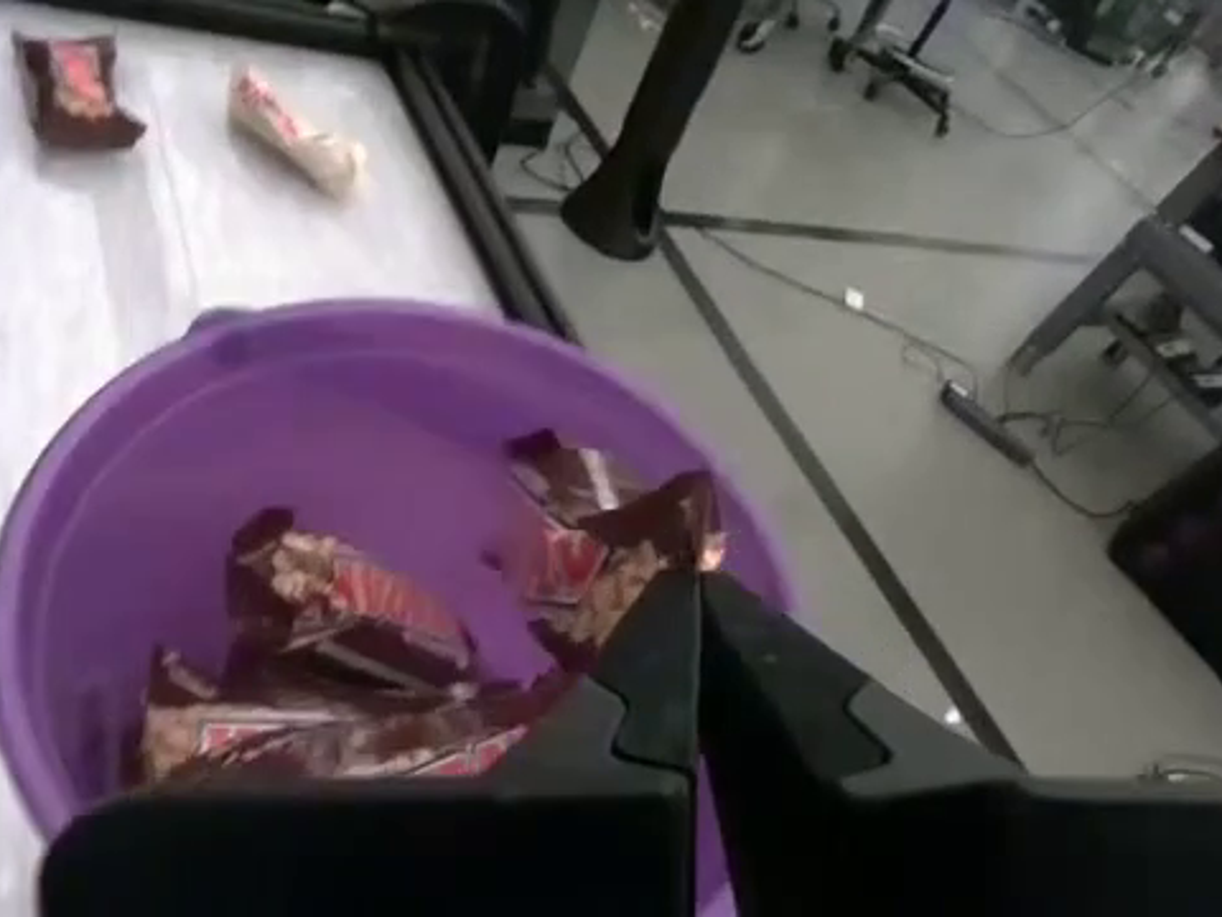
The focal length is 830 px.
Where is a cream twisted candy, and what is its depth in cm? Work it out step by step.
Position in the image: (327, 156)
Opposite edges: (229, 88), (354, 176)
Span in the image = √((354 - 229)² + (176 - 88)²) = 153 px
Real span ≈ 7.4 cm
Distance = focal length · real span / span in the image = 830 · 7.4 / 153 = 40.1 cm
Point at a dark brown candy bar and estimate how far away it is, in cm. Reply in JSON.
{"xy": [67, 64], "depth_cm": 35.2}
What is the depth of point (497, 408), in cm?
21.4
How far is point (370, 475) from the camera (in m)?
0.22
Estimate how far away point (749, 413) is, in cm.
183.9
